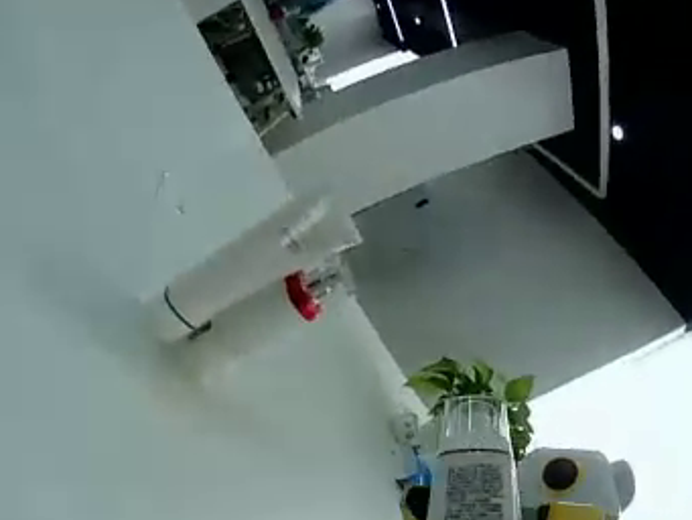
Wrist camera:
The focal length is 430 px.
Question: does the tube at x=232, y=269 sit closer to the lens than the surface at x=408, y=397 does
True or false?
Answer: True.

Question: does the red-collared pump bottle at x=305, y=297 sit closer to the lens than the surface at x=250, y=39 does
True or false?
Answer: True.

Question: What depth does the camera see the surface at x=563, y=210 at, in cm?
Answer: 315cm.

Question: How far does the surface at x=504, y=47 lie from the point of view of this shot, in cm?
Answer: 264cm.

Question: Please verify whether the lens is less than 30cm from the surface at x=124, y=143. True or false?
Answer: False.

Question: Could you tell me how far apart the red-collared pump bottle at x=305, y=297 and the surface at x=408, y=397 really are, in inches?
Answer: 48in.

